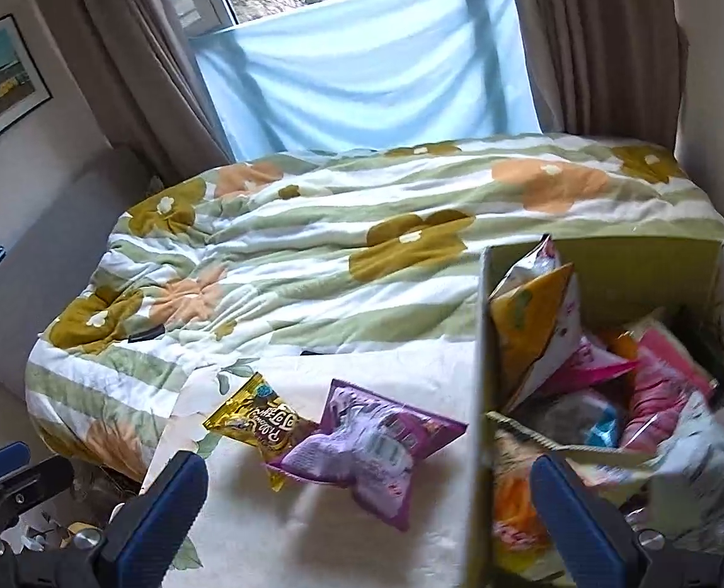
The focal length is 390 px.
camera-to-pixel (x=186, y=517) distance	0.084 m
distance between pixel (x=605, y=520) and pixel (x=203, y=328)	0.881 m
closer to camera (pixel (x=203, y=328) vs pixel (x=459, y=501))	Pixel (x=459, y=501)
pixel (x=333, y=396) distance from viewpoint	0.327 m
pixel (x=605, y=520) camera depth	0.064 m
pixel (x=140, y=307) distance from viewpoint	0.899 m
